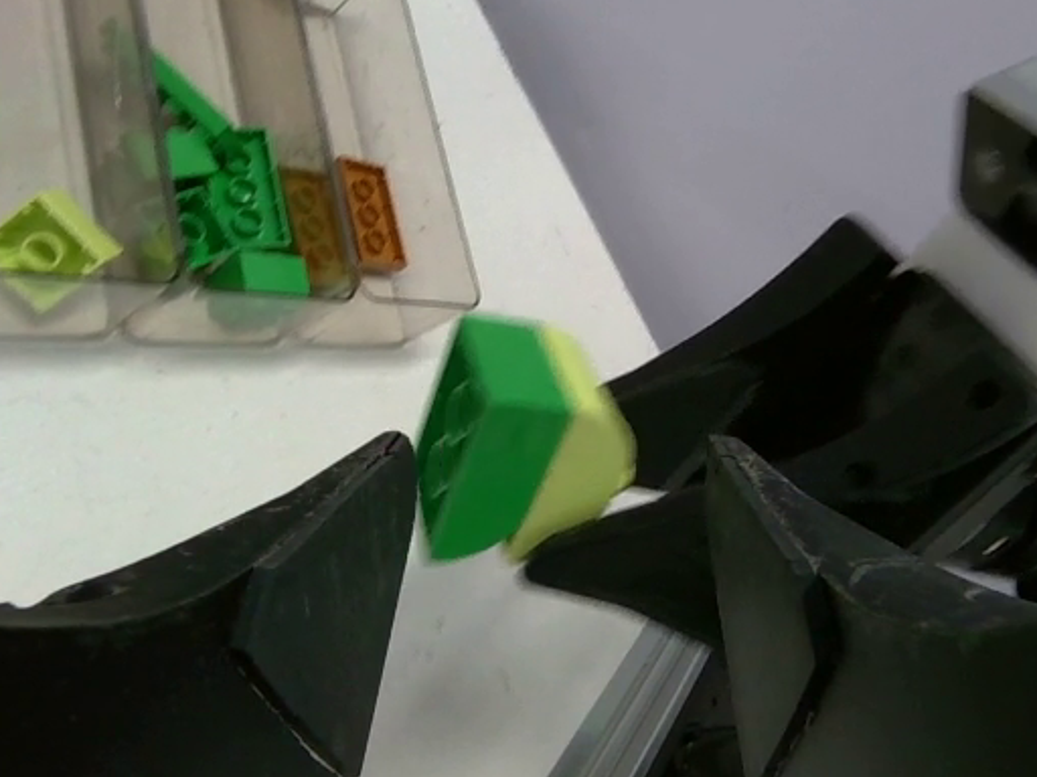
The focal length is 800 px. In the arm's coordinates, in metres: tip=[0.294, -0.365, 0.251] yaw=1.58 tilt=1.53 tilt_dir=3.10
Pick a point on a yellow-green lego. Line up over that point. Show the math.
Yellow-green lego: at (49, 235)
Spot straight below the gripper: (469, 489)
Gap right in the picture ≈ -0.065 m
Gap up in the picture ≈ 0.133 m
Picture right, in the arm's axes = (cos(yaw), sin(yaw)) = (cos(1.58), sin(1.58)) = (-0.009, 1.000)
Picture up, in the arm's axes = (-sin(yaw), cos(yaw)) = (-1.000, -0.009)
Move = gap right × picture right + gap up × picture up = -0.065 × (-0.009, 1.000) + 0.133 × (-1.000, -0.009) = (-0.132, -0.066) m
Goal = tip + move = (0.294, -0.365) + (-0.132, -0.066) = (0.162, -0.431) m
Distance to move = √((-0.132)² + (-0.066)²) = 0.148 m
Already lined up (within 0.02 m)? 0.148 ≥ 0.02, so no
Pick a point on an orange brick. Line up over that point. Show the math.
Orange brick: at (373, 219)
Spot straight below the gripper: (469, 489)
Gap right in the picture ≈ 0.068 m, ignoring height (the point only appears left of the landing spot because of the viewpoint)
Gap up in the picture ≈ 0.254 m
Picture right, in the arm's axes = (cos(yaw), sin(yaw)) = (cos(1.58), sin(1.58)) = (-0.009, 1.000)
Picture up, in the arm's axes = (-sin(yaw), cos(yaw)) = (-1.000, -0.009)
Move = gap right × picture right + gap up × picture up = 0.068 × (-0.009, 1.000) + 0.254 × (-1.000, -0.009) = (-0.255, 0.066) m
Goal = tip + move = (0.294, -0.365) + (-0.255, 0.066) = (0.039, -0.299) m
Distance to move = √((-0.255)² + 0.066²) = 0.263 m
Already lined up (within 0.02 m)? 0.263 ≥ 0.02, so no
